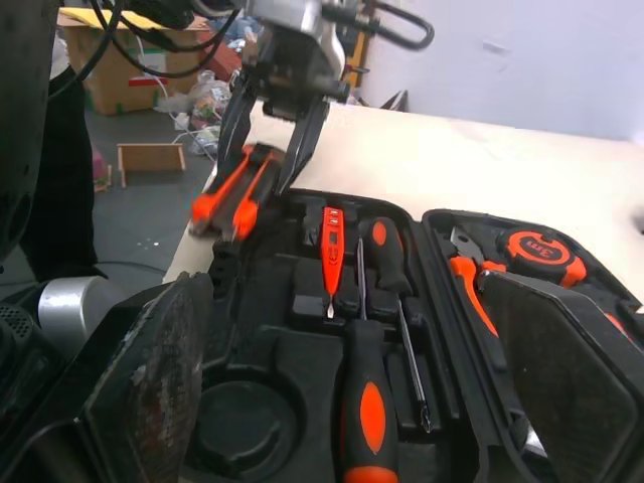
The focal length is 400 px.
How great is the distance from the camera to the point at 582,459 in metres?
0.06

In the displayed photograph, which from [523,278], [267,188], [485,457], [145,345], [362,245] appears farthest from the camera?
[362,245]

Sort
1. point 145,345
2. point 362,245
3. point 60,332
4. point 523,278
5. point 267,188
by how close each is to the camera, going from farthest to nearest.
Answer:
point 60,332
point 362,245
point 267,188
point 523,278
point 145,345

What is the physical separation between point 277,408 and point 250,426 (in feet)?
0.05

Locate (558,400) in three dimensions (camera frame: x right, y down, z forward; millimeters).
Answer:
(42, 28, 69)

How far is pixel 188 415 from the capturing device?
0.08 meters

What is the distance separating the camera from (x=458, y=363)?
207 millimetres

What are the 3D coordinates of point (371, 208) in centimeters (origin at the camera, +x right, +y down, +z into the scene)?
(4.2, -2.9, 34.4)

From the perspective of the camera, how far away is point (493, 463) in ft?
0.55

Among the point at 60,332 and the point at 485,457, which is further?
the point at 60,332

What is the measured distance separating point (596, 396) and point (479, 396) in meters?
0.15

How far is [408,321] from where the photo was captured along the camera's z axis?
238mm

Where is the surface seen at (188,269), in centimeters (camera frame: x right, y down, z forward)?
(-9.3, 1.9, 27.4)

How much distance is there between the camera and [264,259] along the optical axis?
0.28m

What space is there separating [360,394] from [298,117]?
0.612 ft

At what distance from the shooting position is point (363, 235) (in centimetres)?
31.3

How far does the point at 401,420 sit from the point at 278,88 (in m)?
0.21

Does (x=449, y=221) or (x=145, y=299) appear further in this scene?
(x=449, y=221)

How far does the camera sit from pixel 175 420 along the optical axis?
7.0 cm

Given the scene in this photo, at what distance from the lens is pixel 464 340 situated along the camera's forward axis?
22.4 cm

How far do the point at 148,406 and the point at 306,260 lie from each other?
0.677 ft

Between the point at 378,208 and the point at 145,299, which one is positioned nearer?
the point at 145,299

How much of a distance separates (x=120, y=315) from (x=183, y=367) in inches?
0.62
